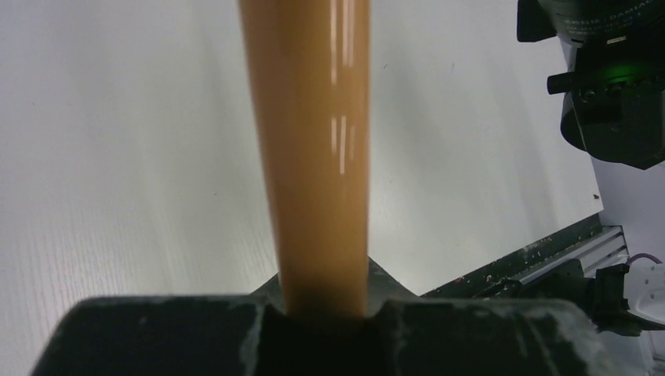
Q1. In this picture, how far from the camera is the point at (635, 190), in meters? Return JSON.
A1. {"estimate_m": 0.695}

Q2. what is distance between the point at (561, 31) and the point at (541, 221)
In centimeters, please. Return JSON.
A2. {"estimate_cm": 50.5}

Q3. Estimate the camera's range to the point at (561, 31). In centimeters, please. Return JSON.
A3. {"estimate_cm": 16.7}

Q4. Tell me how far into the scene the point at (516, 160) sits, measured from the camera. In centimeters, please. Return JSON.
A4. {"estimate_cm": 57.3}

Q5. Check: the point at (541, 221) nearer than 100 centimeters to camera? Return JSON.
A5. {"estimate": true}

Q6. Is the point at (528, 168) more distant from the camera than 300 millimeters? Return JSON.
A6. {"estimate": true}

